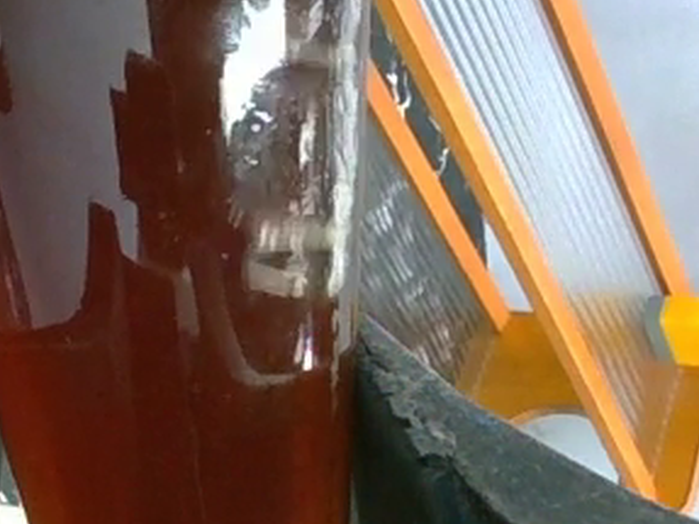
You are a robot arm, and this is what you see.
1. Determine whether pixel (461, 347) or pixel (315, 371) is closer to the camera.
The nearer one is pixel (315, 371).
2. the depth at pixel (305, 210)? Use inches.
Estimated at 4.2 inches.
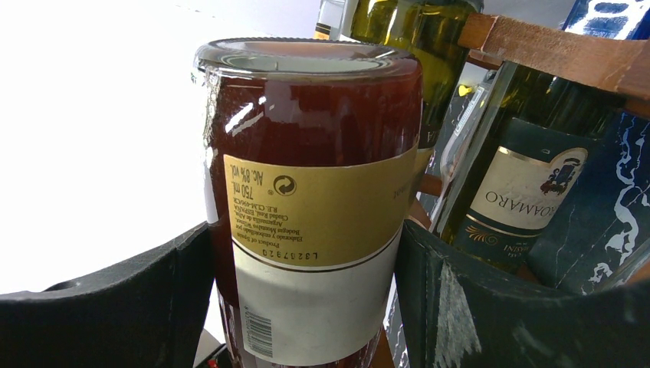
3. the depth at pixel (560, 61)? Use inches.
Estimated at 5.1 inches.
